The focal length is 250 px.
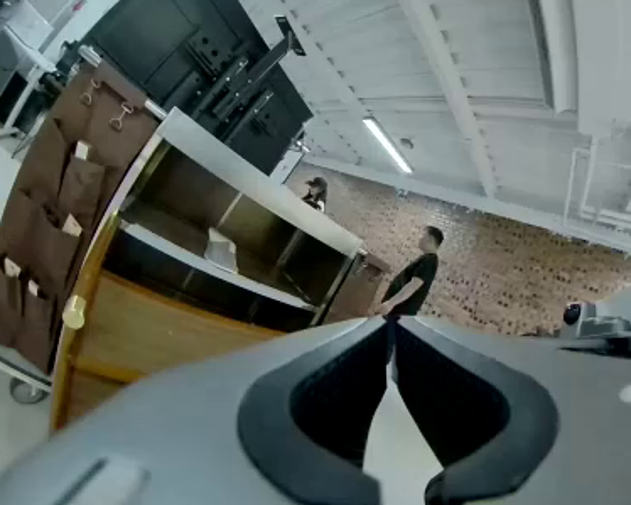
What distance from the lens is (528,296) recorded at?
8.059 feet

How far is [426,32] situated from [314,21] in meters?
1.57

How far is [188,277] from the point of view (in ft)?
3.88

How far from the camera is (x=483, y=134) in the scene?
2270mm

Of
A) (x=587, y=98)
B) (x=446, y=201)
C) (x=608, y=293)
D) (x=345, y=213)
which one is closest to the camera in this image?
(x=587, y=98)

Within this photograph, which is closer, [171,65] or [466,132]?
[171,65]

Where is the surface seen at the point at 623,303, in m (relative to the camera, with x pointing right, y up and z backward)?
(0.186, -0.047, -0.089)

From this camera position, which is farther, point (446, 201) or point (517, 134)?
point (446, 201)

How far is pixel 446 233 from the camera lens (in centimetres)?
356.6

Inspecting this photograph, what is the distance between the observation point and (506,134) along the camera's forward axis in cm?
200.9

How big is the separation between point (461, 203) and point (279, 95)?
11.037 ft

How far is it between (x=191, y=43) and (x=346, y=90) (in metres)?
2.98

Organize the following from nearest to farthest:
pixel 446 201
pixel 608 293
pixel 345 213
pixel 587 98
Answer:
pixel 587 98 → pixel 608 293 → pixel 446 201 → pixel 345 213

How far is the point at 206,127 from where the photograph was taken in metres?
1.12

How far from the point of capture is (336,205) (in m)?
5.55

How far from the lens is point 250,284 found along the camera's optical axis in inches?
34.86

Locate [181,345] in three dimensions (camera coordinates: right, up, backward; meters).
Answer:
(-0.309, -0.215, -0.592)

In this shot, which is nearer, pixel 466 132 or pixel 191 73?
pixel 191 73

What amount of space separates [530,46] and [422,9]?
0.91 metres

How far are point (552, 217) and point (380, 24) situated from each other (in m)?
3.26

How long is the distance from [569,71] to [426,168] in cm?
321.0

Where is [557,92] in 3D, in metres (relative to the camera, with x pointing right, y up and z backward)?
(1.535, 1.012, -0.941)

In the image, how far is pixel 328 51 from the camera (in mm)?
2661
